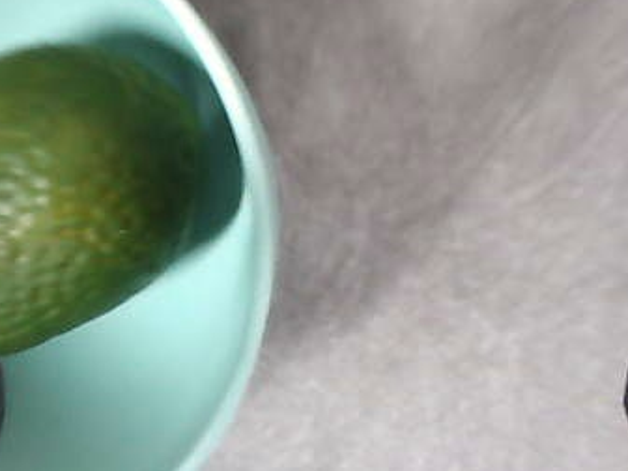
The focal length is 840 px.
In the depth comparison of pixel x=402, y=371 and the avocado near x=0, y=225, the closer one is the avocado near x=0, y=225.
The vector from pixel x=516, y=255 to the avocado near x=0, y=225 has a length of one hundred three millimetres.
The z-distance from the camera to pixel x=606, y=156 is one hundred seventy-three millimetres.
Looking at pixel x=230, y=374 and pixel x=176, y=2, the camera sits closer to pixel x=176, y=2.
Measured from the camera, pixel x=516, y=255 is one hundred eighty millimetres away.
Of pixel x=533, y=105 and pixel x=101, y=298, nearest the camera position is pixel x=101, y=298.
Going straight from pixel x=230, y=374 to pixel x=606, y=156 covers eighty-eight millimetres.
